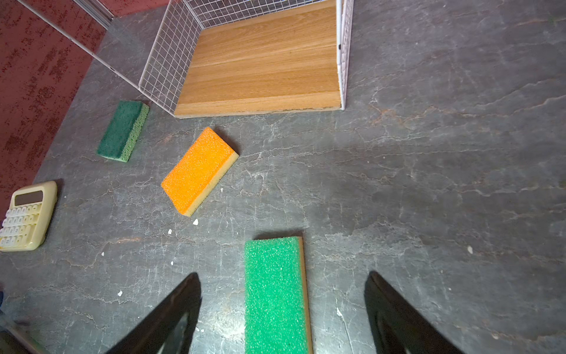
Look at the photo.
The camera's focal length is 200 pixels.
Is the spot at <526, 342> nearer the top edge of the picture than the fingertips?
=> No
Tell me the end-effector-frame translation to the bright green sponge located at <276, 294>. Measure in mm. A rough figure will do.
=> Left by 2 millimetres / down by 120 millimetres / forward by 75 millimetres
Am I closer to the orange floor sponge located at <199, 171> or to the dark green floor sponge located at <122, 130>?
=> The orange floor sponge
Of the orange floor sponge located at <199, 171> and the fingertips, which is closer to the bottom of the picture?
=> The fingertips
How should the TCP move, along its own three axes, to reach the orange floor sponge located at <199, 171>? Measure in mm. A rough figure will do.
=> Left by 116 millimetres / down by 45 millimetres / forward by 204 millimetres
